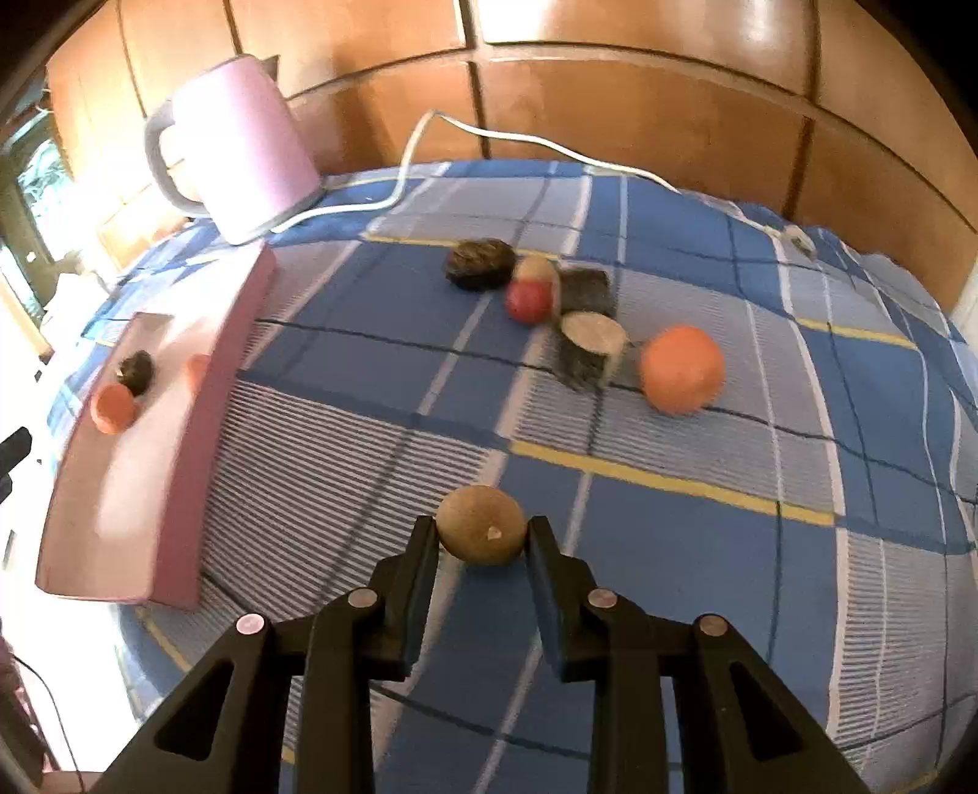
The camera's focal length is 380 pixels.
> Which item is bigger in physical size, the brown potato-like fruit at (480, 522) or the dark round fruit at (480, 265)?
The dark round fruit
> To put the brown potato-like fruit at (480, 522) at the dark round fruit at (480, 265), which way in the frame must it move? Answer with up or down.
Up
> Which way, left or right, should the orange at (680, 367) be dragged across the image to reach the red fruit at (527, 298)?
Left
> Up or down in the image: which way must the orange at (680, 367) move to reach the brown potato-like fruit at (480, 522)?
Down
